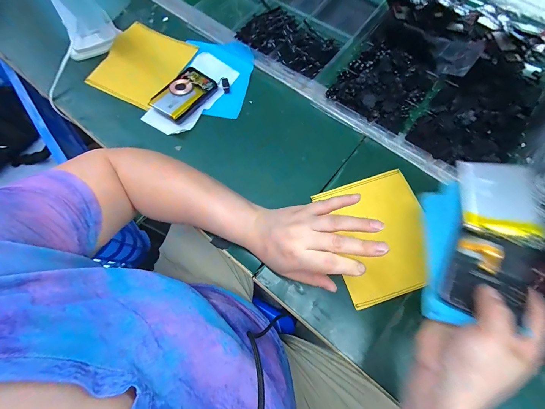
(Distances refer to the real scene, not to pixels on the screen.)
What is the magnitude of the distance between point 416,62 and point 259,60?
0.931 ft

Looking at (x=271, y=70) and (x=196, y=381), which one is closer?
(x=196, y=381)

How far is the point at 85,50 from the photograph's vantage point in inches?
19.07

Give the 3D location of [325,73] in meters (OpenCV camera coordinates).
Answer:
(0.095, -0.238, 0.455)

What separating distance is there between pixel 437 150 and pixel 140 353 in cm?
46.2

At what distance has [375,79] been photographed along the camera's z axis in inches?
16.86

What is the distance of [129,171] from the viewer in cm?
32.2

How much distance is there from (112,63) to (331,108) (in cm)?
44.5

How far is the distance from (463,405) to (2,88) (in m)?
1.013

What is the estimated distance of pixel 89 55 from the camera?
1.624 feet

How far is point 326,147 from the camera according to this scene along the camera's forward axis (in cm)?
49.0

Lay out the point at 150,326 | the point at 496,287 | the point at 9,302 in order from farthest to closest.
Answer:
the point at 496,287, the point at 150,326, the point at 9,302

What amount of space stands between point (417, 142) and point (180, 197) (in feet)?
1.215

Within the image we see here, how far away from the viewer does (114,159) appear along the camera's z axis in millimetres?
325

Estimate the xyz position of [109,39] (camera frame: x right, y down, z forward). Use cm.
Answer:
(-31.9, -32.2, 49.1)

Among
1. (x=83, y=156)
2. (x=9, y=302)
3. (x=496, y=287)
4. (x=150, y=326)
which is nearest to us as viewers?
(x=9, y=302)

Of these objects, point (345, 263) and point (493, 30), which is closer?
point (345, 263)

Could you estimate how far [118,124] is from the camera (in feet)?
1.480

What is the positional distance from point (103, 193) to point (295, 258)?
243 mm

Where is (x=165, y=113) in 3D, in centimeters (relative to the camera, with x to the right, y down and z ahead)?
(-18.1, -15.5, 42.7)

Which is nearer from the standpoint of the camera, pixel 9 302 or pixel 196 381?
pixel 9 302

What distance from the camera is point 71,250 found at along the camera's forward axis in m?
0.243

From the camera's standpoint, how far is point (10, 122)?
64.7cm
